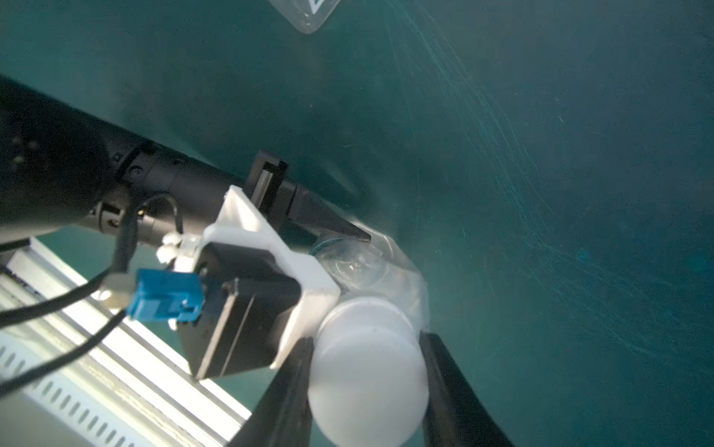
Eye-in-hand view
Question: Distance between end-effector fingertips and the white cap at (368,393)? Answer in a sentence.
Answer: Distance from the claw tips to the white cap at (368,393) is estimated at 1.5 cm.

